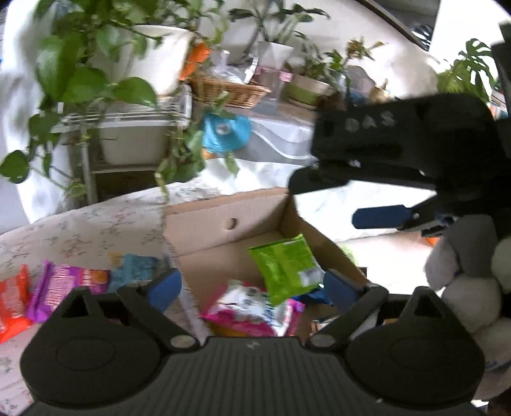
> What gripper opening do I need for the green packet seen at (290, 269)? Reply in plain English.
About 5.7 cm across.
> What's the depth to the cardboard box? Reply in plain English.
Somewhere near 30.4 cm.
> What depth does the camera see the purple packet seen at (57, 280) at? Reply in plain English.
It's about 19.3 cm away.
